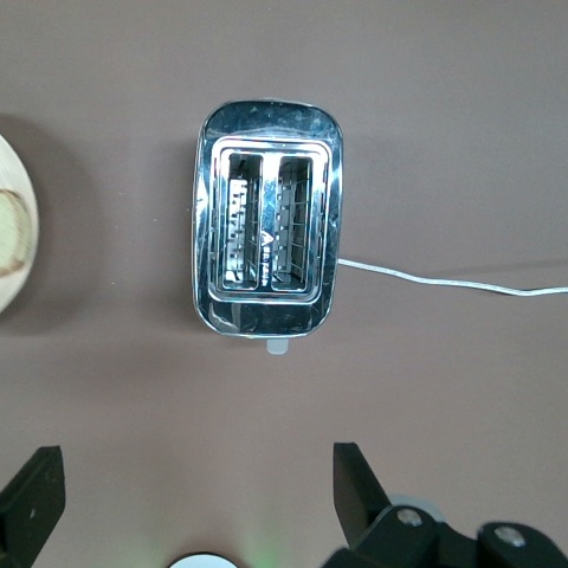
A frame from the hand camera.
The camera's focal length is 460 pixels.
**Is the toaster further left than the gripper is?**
No.

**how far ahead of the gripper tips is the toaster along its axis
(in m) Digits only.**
0.325

